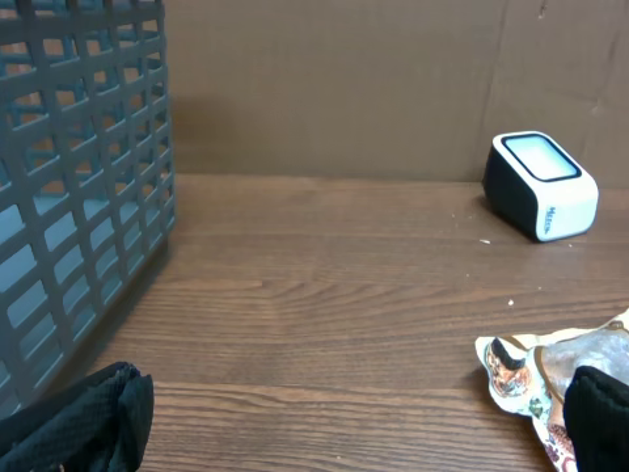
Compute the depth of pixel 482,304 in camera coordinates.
36.6 cm.
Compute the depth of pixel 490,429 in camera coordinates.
26.4 cm.
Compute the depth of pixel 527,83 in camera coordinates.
52.7 cm.
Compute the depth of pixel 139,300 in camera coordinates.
38.3 cm.
